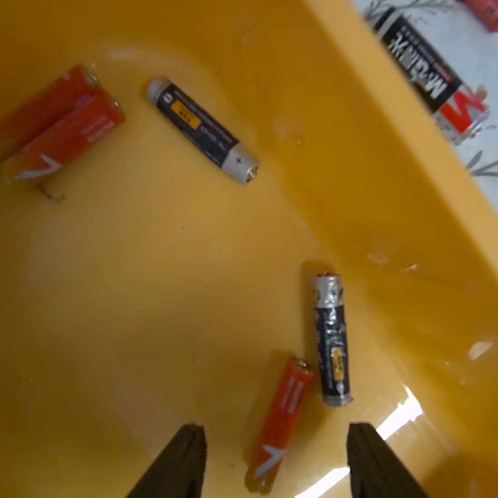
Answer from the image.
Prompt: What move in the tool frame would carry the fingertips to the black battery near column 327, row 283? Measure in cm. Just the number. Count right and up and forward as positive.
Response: (+1.3, +4.1, +2.1)

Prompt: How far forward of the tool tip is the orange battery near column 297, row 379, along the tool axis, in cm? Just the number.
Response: 1.1

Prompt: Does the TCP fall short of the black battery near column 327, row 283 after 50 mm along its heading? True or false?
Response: false

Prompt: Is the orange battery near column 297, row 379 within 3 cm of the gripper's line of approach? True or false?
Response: true

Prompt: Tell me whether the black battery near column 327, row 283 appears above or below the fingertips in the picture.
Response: above

